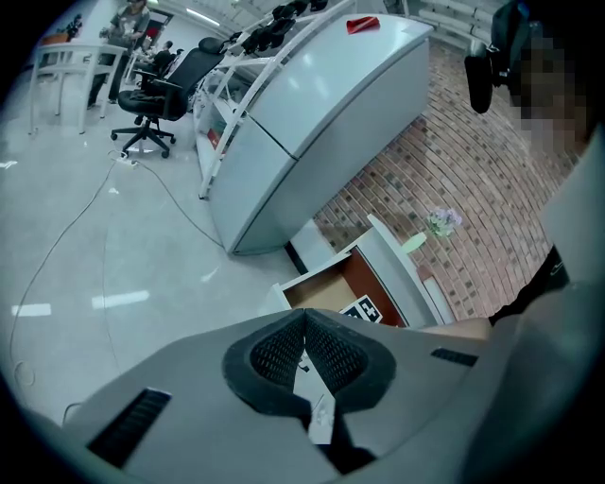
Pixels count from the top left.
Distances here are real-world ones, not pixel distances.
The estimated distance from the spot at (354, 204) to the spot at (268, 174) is 66.4 centimeters.
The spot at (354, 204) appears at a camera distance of 98.4 centimeters.
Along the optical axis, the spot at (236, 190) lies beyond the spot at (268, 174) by 15.4 centimeters.
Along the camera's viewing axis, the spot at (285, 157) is 50.5 centimeters out.
